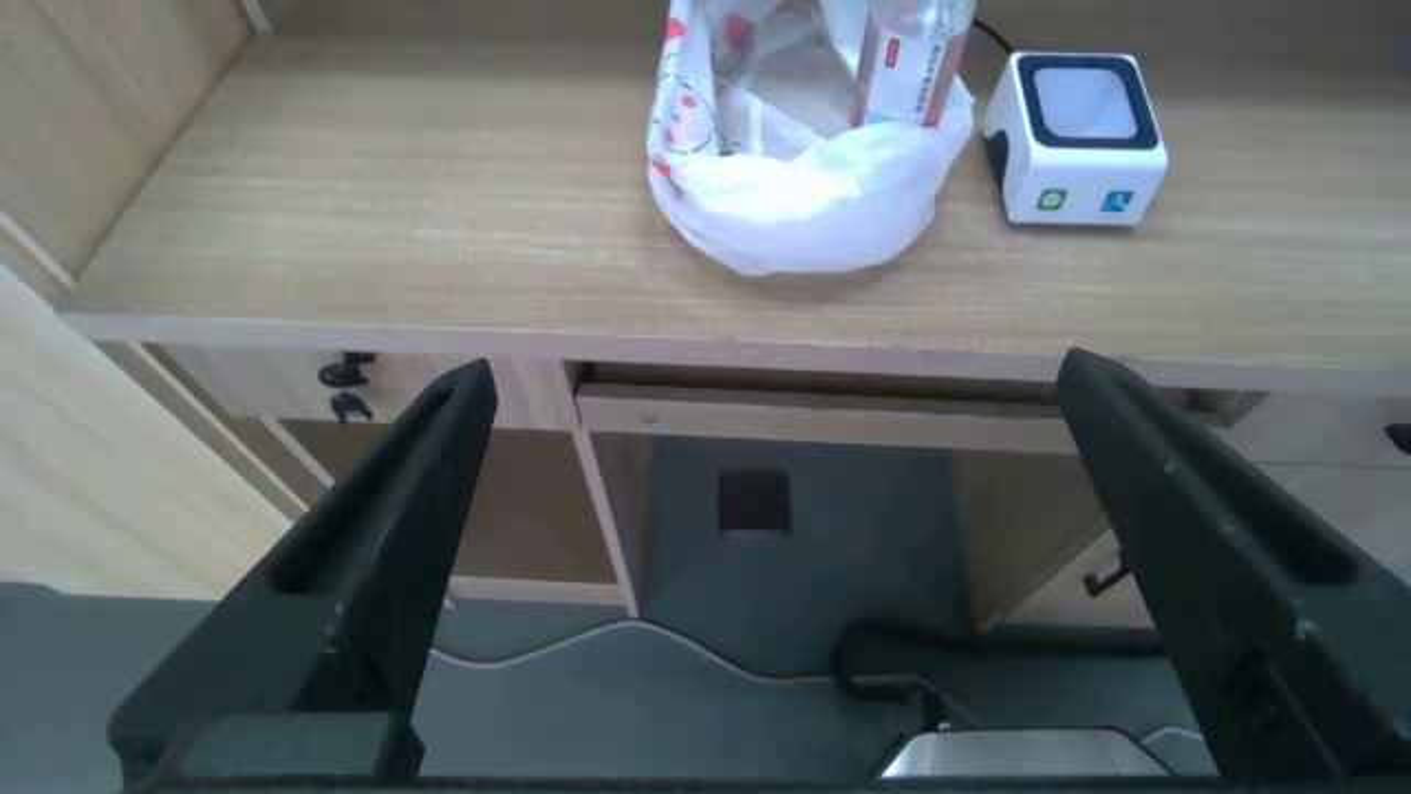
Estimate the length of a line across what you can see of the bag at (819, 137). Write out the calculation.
True size ≈ 19.9 cm
Edges: (649, 137), (966, 137)
Apparent size = 966 − 649 = 317 px
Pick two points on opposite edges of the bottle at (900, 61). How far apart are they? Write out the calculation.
True size ≈ 5.4 cm
Edges: (861, 58), (958, 66)
Apparent size = √((958 − 861)² + (66 − 58)²) = 97 px
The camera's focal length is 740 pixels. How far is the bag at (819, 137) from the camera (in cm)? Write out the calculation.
Depth = focal length × true size ÷ apparent size = 740 × 19.9 ÷ 317 = 46.5 cm
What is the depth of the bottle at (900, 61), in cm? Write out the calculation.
Depth = focal length × true size ÷ apparent size = 740 × 5.4 ÷ 97 = 41.2 cm
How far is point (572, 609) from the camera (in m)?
1.094
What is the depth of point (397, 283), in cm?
47.9
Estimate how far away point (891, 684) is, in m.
1.026
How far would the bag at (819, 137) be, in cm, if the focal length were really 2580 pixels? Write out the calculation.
Depth = focal length × true size ÷ apparent size = 2580 × 19.9 ÷ 317 = 162.0 cm
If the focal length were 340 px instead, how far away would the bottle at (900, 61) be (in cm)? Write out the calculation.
Depth = focal length × true size ÷ apparent size = 340 × 5.4 ÷ 97 = 18.9 cm
